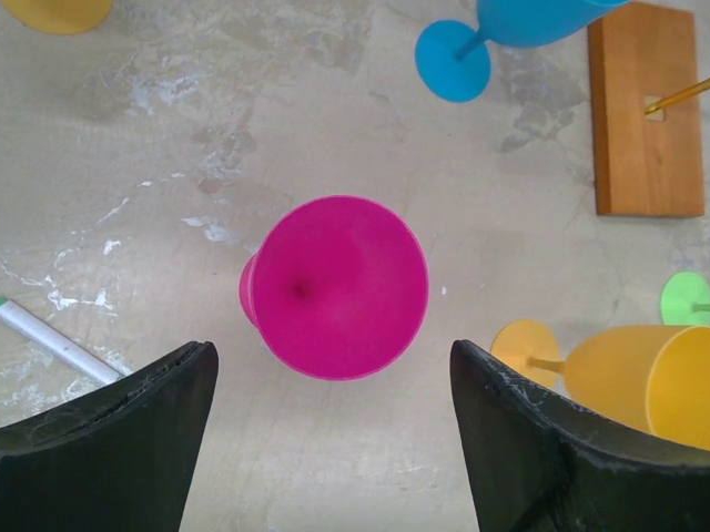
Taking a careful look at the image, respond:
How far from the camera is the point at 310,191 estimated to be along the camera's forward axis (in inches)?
14.96

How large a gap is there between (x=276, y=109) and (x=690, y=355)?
339 millimetres

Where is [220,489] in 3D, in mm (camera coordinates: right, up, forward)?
(-100, -165, 349)

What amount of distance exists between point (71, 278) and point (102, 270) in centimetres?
2.0

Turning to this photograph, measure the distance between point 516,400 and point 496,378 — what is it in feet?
0.043

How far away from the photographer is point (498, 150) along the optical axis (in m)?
0.433

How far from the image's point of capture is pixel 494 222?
428 mm

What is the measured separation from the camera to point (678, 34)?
47.9cm

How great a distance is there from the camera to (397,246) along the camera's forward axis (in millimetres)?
238

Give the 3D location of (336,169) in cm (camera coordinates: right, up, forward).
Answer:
(-1.5, 7.9, 38.8)

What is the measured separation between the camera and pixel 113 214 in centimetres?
33.8

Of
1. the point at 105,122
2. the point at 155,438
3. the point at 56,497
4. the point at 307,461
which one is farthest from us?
the point at 307,461

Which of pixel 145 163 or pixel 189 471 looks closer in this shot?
pixel 189 471

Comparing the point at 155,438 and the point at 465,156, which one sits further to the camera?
the point at 465,156

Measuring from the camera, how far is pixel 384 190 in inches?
15.72

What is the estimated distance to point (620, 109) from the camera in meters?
0.452

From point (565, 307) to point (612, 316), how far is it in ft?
0.189
